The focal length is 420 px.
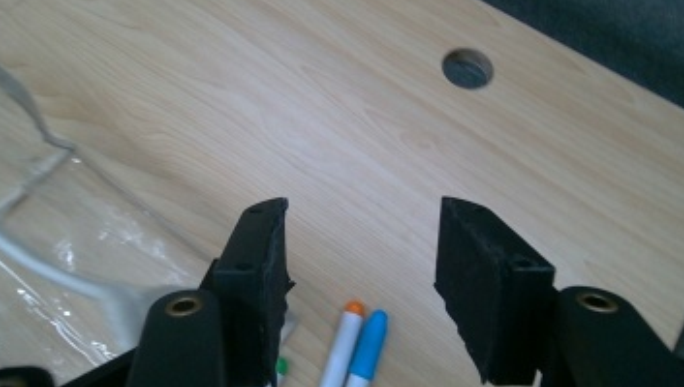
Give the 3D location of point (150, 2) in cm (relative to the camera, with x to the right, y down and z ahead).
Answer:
(-19.2, -19.1, 41.6)

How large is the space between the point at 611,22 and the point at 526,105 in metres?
1.249

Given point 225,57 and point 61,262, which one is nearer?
point 61,262

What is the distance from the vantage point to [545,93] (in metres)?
0.397

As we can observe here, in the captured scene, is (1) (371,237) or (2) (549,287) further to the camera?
(1) (371,237)

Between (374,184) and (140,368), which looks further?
(374,184)

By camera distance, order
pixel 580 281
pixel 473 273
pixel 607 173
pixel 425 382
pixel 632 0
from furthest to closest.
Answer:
pixel 632 0 > pixel 607 173 > pixel 580 281 > pixel 425 382 > pixel 473 273

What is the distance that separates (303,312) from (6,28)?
396 mm

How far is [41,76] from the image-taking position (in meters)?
0.376

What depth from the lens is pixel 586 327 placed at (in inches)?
2.48

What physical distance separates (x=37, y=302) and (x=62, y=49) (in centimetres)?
23.9

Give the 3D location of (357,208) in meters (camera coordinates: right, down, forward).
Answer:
(0.012, 0.012, 0.343)

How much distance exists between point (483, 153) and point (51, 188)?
1.187 ft

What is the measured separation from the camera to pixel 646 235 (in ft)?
1.139

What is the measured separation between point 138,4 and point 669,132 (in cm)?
51.6

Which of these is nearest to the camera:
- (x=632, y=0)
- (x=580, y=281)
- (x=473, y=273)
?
(x=473, y=273)

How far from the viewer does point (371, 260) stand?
0.326m

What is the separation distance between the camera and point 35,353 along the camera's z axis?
0.284 metres

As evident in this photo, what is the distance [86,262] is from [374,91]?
278 mm

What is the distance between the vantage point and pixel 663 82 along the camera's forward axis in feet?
4.133

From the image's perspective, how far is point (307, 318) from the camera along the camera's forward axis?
0.307m

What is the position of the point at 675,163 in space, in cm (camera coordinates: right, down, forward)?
(29.0, -2.6, 37.5)

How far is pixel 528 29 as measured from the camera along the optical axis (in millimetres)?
426
